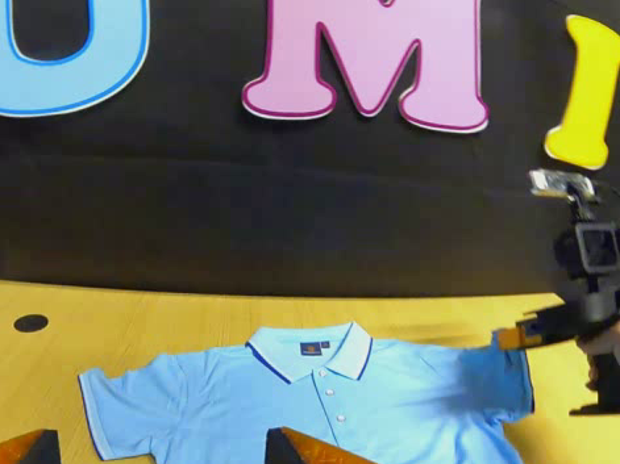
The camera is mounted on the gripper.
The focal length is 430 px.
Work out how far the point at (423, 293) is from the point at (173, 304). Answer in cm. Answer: Around 42.2 centimeters.
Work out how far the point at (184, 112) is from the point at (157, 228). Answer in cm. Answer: Around 19.4 centimeters.
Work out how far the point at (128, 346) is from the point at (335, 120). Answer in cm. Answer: Around 43.0 centimeters.
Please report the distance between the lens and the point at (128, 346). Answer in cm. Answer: Around 49.9 centimeters.
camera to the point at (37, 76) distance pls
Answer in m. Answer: Around 0.398 meters.
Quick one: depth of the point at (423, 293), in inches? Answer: Around 28.0 inches.
